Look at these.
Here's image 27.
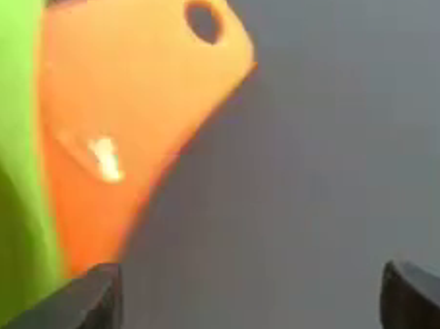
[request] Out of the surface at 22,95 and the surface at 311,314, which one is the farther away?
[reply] surface at 311,314
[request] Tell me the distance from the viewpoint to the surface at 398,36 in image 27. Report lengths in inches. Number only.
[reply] 6.2
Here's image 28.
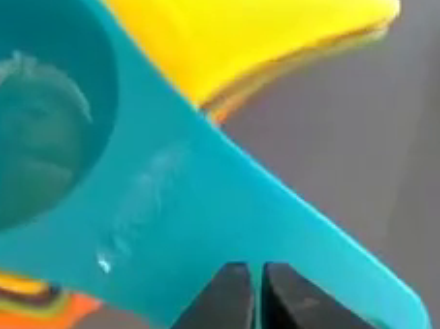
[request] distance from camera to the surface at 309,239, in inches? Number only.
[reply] 4.8
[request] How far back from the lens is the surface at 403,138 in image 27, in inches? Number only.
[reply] 6.0
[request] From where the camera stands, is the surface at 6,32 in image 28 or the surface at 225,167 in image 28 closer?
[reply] surface at 225,167 in image 28
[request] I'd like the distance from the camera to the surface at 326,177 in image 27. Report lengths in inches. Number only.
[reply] 6.0
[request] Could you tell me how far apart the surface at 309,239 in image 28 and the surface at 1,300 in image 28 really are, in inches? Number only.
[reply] 2.4
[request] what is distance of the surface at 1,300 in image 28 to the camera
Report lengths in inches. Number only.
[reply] 4.8
